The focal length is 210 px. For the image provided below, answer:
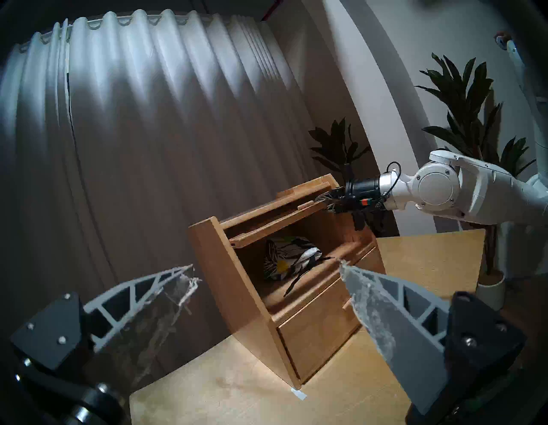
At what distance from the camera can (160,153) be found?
1.181 metres

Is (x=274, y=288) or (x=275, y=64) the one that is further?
(x=275, y=64)

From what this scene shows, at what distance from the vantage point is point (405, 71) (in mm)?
1260

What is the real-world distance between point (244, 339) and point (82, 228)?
0.944 metres

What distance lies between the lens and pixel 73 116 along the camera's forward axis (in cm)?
92.0

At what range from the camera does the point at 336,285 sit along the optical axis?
46.9 cm

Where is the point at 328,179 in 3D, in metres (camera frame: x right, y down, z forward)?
(0.178, -0.099, 0.636)

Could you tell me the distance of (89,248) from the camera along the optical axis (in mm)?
878

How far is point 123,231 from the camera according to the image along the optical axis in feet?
3.246

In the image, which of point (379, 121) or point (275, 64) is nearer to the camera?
point (379, 121)

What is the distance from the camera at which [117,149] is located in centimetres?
104.4

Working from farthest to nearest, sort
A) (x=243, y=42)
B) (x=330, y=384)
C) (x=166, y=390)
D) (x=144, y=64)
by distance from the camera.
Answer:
(x=243, y=42), (x=144, y=64), (x=166, y=390), (x=330, y=384)

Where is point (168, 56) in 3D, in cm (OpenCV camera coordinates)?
(-74.1, -111.5, 131.7)

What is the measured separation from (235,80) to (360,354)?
1.875 metres

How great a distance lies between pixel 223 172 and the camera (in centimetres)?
137.3

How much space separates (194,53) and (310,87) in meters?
1.092

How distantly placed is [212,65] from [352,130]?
124.1 cm

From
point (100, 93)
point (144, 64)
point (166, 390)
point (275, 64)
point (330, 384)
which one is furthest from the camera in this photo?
point (275, 64)

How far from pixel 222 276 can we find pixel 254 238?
0.134 metres

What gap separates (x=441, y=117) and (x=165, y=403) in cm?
196.3

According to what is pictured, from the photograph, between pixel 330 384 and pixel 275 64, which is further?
pixel 275 64

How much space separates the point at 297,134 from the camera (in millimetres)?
1845

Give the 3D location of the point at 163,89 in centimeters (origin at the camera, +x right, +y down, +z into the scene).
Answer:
(-70.9, -80.6, 125.7)
